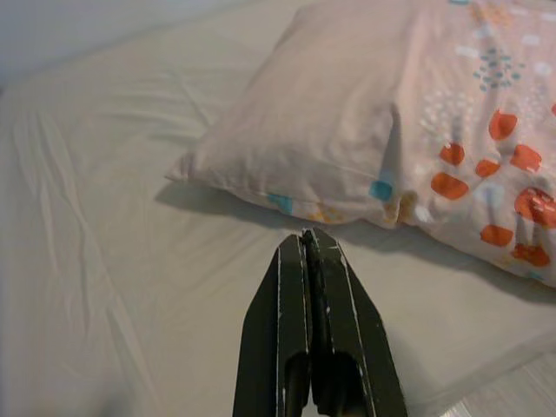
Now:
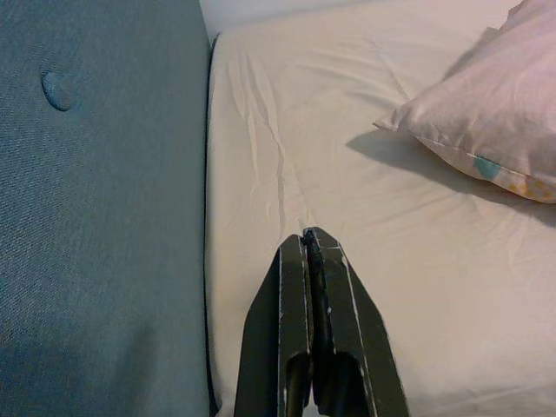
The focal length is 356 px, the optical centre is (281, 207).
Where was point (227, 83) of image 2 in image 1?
[13, 154]
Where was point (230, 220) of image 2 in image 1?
[22, 334]
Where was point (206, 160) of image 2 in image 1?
out of view
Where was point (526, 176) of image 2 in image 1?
[318, 204]
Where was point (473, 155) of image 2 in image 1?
[264, 193]
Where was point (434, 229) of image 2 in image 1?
[250, 277]
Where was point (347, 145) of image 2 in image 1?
[156, 200]
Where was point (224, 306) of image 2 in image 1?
out of view
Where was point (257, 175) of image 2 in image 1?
[54, 265]
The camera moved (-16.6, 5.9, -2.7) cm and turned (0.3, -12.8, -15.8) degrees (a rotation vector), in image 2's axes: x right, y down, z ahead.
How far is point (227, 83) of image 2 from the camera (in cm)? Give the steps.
Same point in image 1: (13, 154)
Lens distortion: small
Corrected for the turn = (13, 154) rotated by (-0.3, 12.8, 15.8) degrees = (141, 110)
Parallax in x = 141 − 227 = -86 px
Pixels from centre = 141 − 281 = -140 px
Depth = (focal length × move right − pixels from centre × move ahead) ÷ parallax = (356 × (-16.6) − (-140) × (-2.7)) ÷ (-86) = (-5909.6 − 378) ÷ (-86) = -6287.6 ÷ (-86) = 73.1 cm
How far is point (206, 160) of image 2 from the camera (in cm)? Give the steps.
Same point in image 1: out of view, so can't triangulate
Estimated depth ≈ 60.1 cm
